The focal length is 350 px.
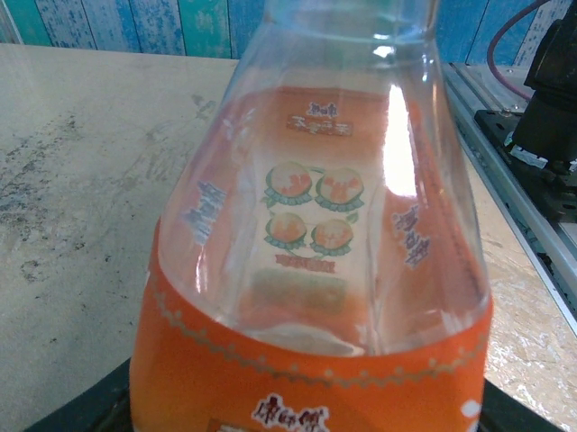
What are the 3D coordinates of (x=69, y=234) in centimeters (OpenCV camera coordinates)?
(-16.2, 1.3, 25.7)

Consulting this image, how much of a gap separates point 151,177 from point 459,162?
0.296m

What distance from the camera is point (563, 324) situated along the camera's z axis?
22.3cm

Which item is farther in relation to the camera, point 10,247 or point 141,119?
point 141,119

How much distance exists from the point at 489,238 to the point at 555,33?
0.573ft

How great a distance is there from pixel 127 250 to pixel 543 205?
346mm

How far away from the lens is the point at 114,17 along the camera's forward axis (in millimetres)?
584

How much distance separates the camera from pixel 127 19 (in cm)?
58.4

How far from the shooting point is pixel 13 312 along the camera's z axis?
0.681ft

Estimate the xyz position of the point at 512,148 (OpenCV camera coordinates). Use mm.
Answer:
(230, -70, 361)

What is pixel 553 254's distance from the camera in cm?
27.8

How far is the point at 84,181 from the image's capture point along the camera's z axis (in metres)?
0.305

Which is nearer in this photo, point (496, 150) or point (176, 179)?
point (176, 179)

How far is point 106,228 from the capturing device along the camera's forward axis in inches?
10.41

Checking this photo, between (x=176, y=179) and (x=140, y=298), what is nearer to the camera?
(x=140, y=298)

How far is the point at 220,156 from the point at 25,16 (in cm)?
60.2

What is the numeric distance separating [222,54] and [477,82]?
1.383 feet

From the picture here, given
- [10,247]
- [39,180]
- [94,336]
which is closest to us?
[94,336]

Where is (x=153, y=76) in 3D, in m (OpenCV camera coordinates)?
(-0.190, -0.195, 0.487)

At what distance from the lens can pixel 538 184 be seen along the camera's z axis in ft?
1.072

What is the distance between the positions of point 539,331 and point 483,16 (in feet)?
1.758

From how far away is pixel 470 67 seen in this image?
58.7 cm

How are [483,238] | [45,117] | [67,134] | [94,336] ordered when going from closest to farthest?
[94,336] → [483,238] → [67,134] → [45,117]
